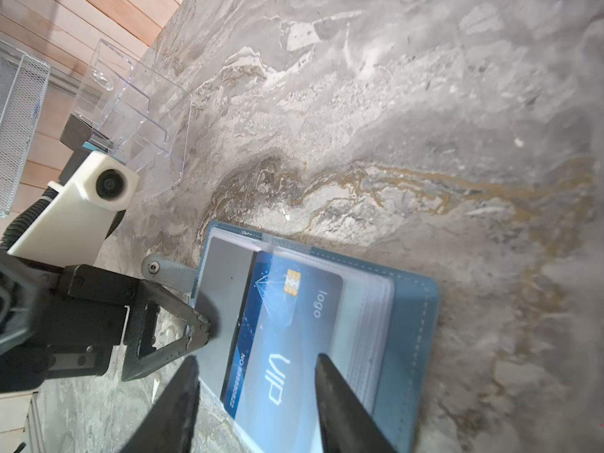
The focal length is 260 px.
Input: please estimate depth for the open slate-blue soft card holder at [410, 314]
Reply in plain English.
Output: The z-distance from the camera to the open slate-blue soft card holder at [410, 314] is 0.110 m.
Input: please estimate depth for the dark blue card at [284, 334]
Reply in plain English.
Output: The z-distance from the camera to the dark blue card at [284, 334] is 0.132 m.
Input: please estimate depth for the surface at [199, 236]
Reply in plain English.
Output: The z-distance from the camera to the surface at [199, 236] is 0.221 m.
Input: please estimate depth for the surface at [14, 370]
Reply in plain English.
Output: The z-distance from the camera to the surface at [14, 370] is 0.116 m.
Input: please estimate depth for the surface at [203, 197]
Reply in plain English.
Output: The z-distance from the camera to the surface at [203, 197] is 0.229 m.
